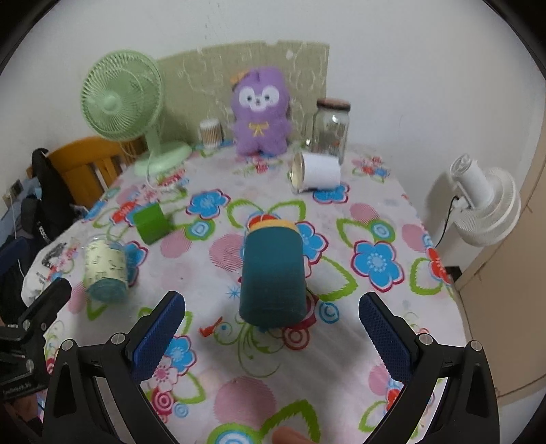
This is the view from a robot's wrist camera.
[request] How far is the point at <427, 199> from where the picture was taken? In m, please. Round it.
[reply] ~0.62 m.
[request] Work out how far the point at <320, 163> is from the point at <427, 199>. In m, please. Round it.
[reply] ~0.58 m.
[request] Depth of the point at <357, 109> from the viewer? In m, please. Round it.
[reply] ~0.45 m.
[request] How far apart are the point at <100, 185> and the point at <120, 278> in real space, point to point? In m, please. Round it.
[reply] ~0.75 m.
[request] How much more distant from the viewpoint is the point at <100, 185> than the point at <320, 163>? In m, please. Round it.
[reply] ~0.33 m.
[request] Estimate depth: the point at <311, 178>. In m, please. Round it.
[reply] ~0.33 m.
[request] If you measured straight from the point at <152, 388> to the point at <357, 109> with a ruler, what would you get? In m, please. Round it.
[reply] ~0.68 m.
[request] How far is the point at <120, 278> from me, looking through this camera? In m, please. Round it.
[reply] ~0.20 m.
